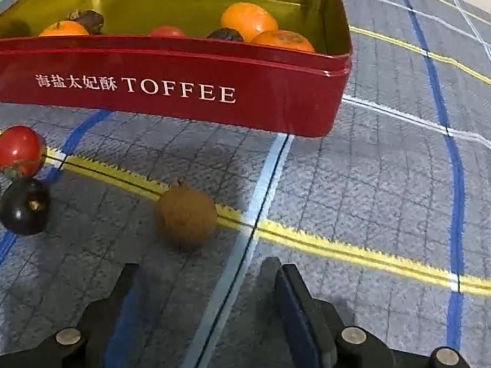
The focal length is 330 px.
<question>If this photo were printed and then turned round through a half circle, which side would the red tomato seen at [19, 150] be on, right or left?</question>
<answer>Right.</answer>
<question>If the arm must grab whichever item is horizontally nearer the right edge of the image, which does it take, the lone brown fruit seen at [185, 217] or the dark plum seen at [25, 206]?</question>
<answer>The lone brown fruit.</answer>
<question>Would taping a card over the left half of the image leave the red tomato seen at [19, 150] mostly uncovered?</question>
<answer>No.</answer>
<question>Going straight to the lone brown fruit seen at [185, 217] from the dark plum seen at [25, 206], does the wrist move toward the image's left or right side?</question>
<answer>Right.</answer>
